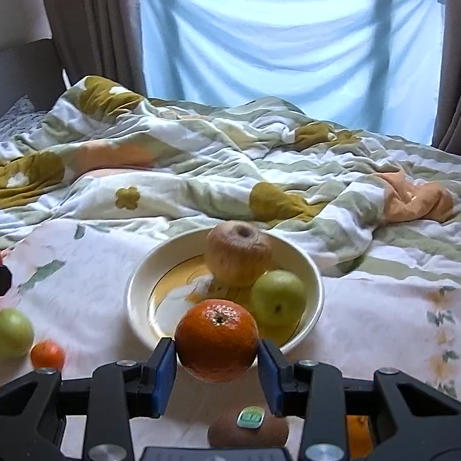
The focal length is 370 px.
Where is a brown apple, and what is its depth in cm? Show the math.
Position in the image: (238, 251)
Edges: (235, 288), (241, 221)
Size in pixels = sqrt((241 - 235)^2 + (288 - 221)^2) = 67 px
True size: about 7.0 cm
Distance from the camera = focal length * true size / size in pixels = 370 * 7.0 / 67 = 38.7 cm
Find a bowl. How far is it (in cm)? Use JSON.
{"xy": [311, 280], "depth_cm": 36.3}
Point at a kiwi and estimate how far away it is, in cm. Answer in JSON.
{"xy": [247, 432], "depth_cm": 23.7}
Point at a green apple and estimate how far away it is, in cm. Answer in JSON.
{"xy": [278, 298], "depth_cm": 32.5}
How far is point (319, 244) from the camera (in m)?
0.631
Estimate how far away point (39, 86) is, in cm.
140.8
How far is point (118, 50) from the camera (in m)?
1.373
